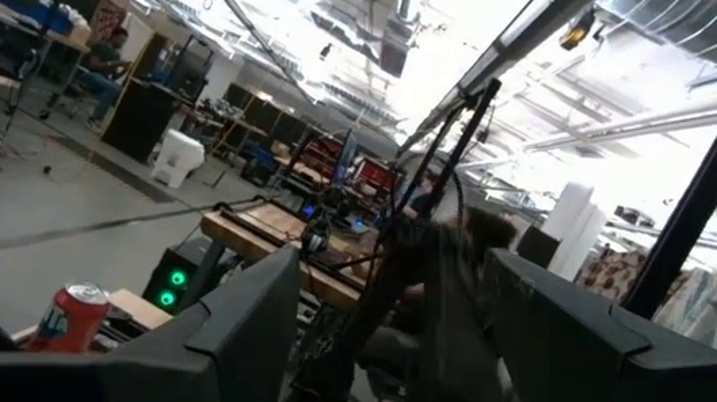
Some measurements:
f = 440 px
Query: Would you say pixel (569, 152) or pixel (178, 253) is farther from the camera?
A: pixel (569, 152) B: pixel (178, 253)
Result: A
Query: What is the true 3D distance from pixel (157, 245) to pixel (46, 201)?
A: 82 cm B: 122 cm
Result: A
Query: Checking: how far is pixel (598, 30) from my camera right now?
A: 319 cm B: 196 cm C: 120 cm
Result: A
